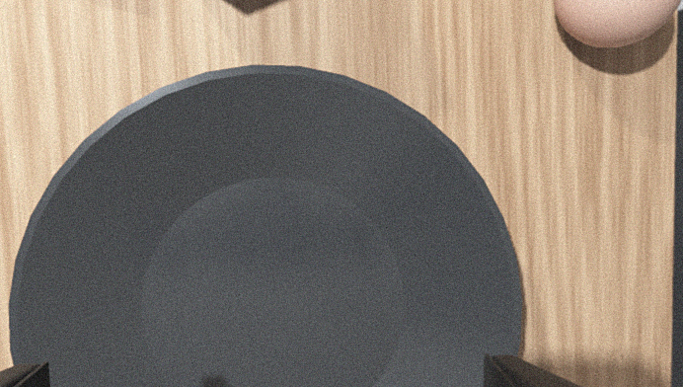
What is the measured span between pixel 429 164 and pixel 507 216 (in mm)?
50

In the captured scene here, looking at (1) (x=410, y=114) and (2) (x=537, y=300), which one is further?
(2) (x=537, y=300)

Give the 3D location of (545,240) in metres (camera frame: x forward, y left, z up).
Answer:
(0.223, -0.087, -0.020)

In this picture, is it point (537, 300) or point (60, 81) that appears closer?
point (60, 81)

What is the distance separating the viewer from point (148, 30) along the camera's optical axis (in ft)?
0.649

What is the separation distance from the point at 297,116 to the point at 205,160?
1.54 inches

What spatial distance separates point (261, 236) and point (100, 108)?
8.1 cm

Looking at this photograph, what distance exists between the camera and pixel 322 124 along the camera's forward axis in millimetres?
193

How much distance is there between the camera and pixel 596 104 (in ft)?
0.727

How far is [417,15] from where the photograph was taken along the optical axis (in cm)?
21.0

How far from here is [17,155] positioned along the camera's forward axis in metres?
0.195

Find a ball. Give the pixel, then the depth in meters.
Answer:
[617, 0], 0.180 meters

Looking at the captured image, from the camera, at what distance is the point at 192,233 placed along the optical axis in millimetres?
201

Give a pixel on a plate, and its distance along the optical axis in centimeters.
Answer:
(265,268), 20.5 centimeters

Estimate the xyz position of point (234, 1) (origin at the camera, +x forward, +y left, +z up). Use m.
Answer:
(0.201, 0.042, 0.075)

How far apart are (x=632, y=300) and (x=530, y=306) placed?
0.150ft

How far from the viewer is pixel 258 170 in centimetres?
20.1

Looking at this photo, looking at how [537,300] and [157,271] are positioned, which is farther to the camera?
[537,300]

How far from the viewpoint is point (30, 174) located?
0.643 feet
